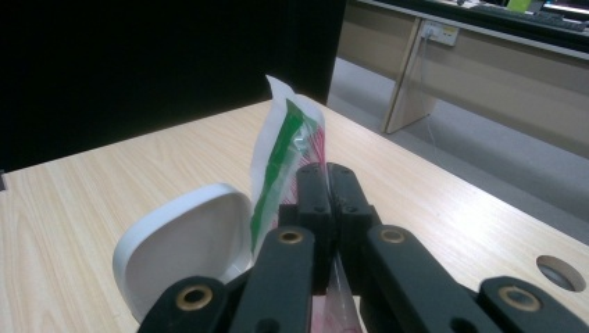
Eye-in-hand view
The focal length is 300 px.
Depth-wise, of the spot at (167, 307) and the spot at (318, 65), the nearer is the spot at (167, 307).
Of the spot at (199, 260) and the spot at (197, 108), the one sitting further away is the spot at (197, 108).
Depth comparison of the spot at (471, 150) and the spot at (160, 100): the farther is the spot at (471, 150).
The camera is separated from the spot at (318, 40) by 135.8 cm.
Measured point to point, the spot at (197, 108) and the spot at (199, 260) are 82.7 cm apart.
